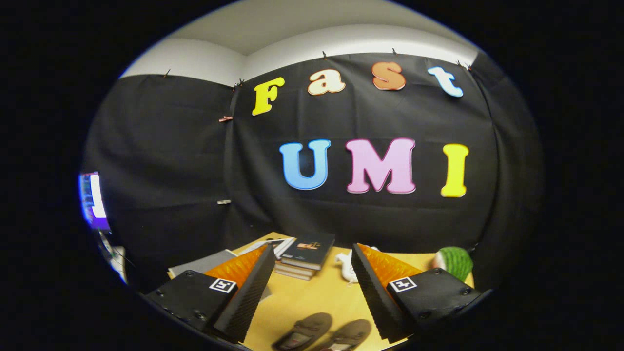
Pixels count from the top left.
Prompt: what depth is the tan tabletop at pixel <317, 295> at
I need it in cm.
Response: Approximately 40.9cm.

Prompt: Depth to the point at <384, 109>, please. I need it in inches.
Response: The camera is 28.0in from the point at <384, 109>.

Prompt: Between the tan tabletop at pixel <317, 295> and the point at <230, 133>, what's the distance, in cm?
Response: 138.7cm or so.

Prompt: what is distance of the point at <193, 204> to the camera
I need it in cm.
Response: 85.8cm, roughly.

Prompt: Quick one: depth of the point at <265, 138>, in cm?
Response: 104.5cm.

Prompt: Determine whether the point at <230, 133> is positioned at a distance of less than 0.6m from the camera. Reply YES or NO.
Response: NO

